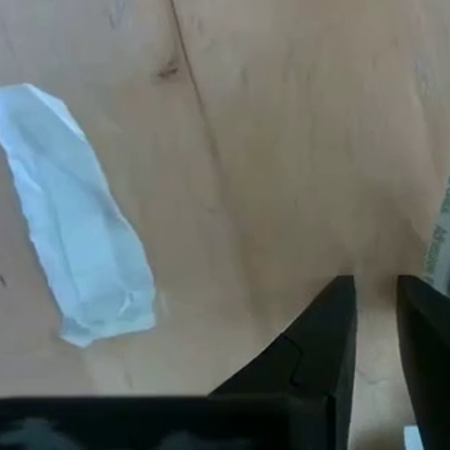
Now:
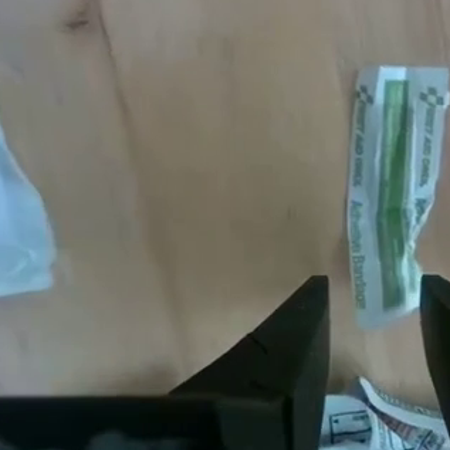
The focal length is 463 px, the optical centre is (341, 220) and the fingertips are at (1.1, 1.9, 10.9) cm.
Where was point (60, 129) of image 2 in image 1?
[157, 175]
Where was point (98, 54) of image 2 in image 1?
[188, 100]
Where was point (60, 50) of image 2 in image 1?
[154, 99]
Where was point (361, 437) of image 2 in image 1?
out of view
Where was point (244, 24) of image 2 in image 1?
[324, 58]
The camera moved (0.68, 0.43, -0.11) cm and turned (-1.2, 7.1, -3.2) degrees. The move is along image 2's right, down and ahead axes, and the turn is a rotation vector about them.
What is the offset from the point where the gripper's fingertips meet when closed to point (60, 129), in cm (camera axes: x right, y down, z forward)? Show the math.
Same point in image 1: (157, 175)
Lens distortion: small, but there's too little parallax to triangulate reliably
Depth by eye ≈ 9.3 cm
Right of the camera = (x − centre x) × depth ÷ focal length = (60 − 341) × 9.3 ÷ 463 = -5.6 cm
Down from the camera = (y − centre y) × depth ÷ focal length = (129 − 220) × 9.3 ÷ 463 = -1.8 cm
Offset = (right, down, depth) − fingertips = (-5.6, -1.8, 9.3) − (1.1, 1.9, 10.9) = (-6.7, -3.7, -1.6) cm
Between the fingers? no
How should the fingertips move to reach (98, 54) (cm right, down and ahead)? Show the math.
Same point in image 1: (188, 100)
Lens distortion: small
Without the rotation = (188, 100) rotated by (1.2, -7.1, 3.2) degrees = (128, 73)
Disparity in x = 128 − 98 = 30 px
Pixels from centre = 128 − 341 = -213 px
Depth = (focal length × move right − pixels from centre × move ahead) ÷ disparity = (463 × 0.68 − (-213) × (-0.11)) ÷ 30 = (314.84 − 23.43) ÷ 30 = 291.41 ÷ 30 = 9.7 cm
Right of the camera = (x − centre x) × depth ÷ focal length = (98 − 341) × 9.7 ÷ 463 = -5.1 cm
Down from the camera = (y − centre y) × depth ÷ focal length = (54 − 220) × 9.7 ÷ 463 = -3.5 cm
Offset = (right, down, depth) − fingertips = (-5.1, -3.5, 9.7) − (1.1, 1.9, 10.9) = (-6.2, -5.4, -1.2) cm
Between the fingers? no
